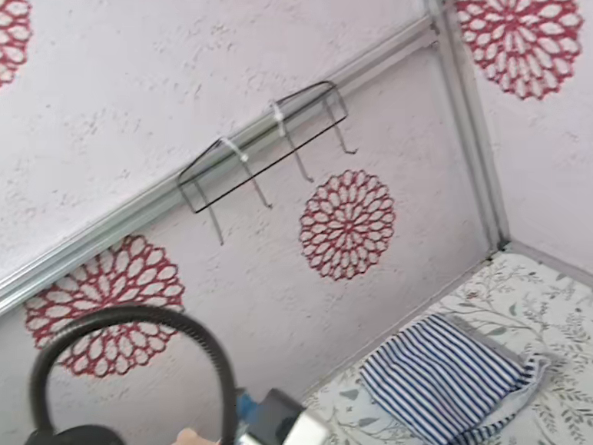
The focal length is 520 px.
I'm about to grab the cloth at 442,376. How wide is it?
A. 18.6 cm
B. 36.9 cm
A
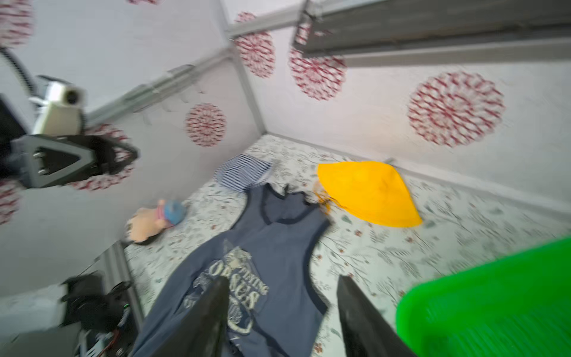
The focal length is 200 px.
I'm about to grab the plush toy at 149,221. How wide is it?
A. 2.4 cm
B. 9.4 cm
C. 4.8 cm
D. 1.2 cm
B
